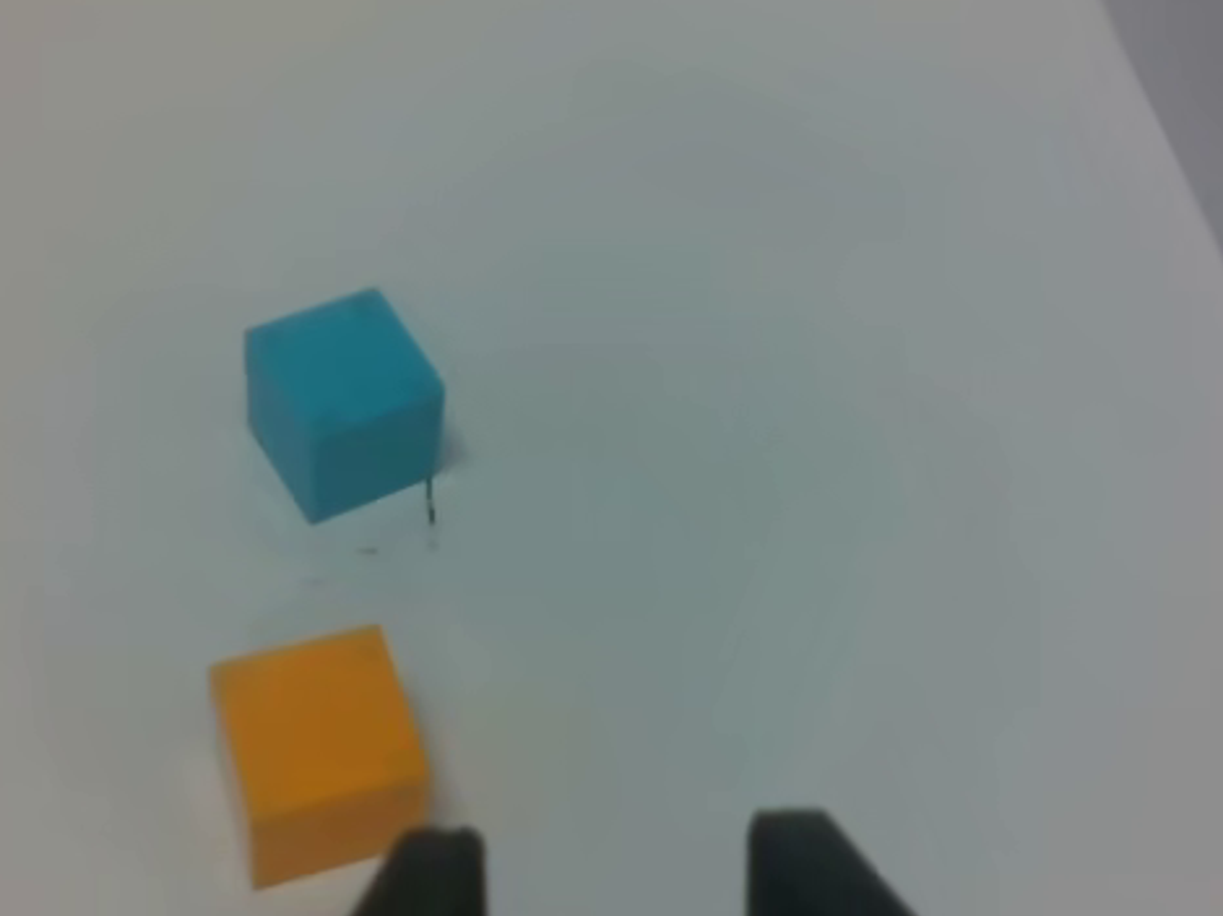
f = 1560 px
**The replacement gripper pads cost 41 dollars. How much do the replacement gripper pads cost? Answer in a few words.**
41 dollars

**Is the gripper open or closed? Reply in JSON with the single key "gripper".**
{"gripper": "open"}

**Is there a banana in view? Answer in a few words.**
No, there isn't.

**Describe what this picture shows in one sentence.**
A blue cube and an orange cube sit on a pale surface, with two dark gripper fingers spread apart at the bottom edge.

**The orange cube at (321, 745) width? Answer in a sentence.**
Width-wise, the orange cube at (321, 745) comes in at 4.1 cm.

